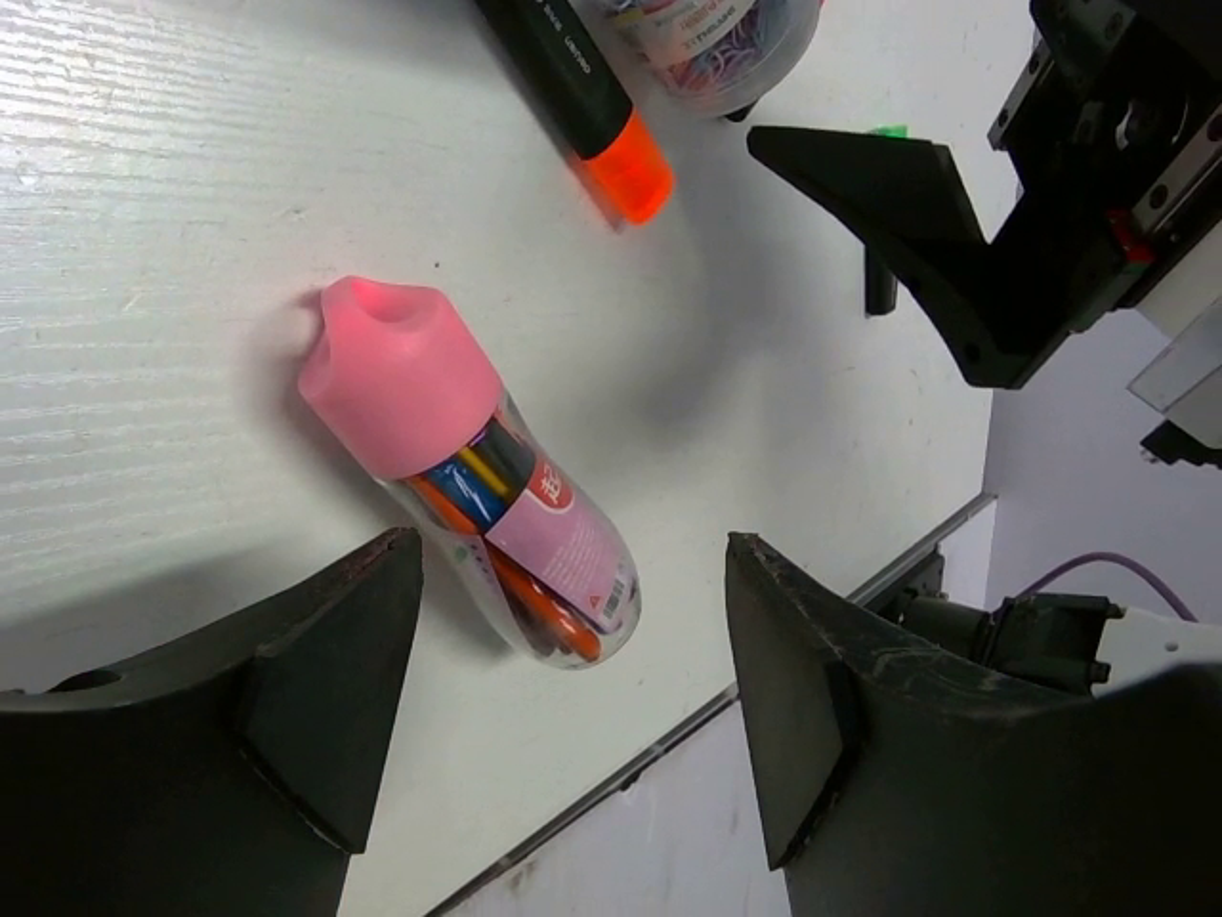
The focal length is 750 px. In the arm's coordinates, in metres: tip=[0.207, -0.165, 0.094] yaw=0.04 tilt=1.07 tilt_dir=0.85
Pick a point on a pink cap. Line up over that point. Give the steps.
Pink cap: pixel (401, 381)
Where the gripper would land: (335, 489)
Offset right in the image ≈ -0.005 m, ignoring height (the point only appears right of the landing spot because of the viewpoint)
Offset up in the image ≈ 0.032 m
Image right, in the arm's axes = (cos(yaw), sin(yaw)) = (cos(0.04), sin(0.04)) = (0.999, 0.040)
Image up, in the arm's axes = (-sin(yaw), cos(yaw)) = (-0.040, 0.999)
Move = offset right × image right + offset up × image up = -0.005 × (0.999, 0.040) + 0.032 × (-0.040, 0.999) = (-0.006, 0.032) m
New position = tip + move = (0.207, -0.165) + (-0.006, 0.032) = (0.201, -0.133) m
Distance to move = √((-0.006)² + 0.032²) = 0.033 m
Lined up to begin with (within 0.02 m)? 0.033 ≥ 0.02, so no
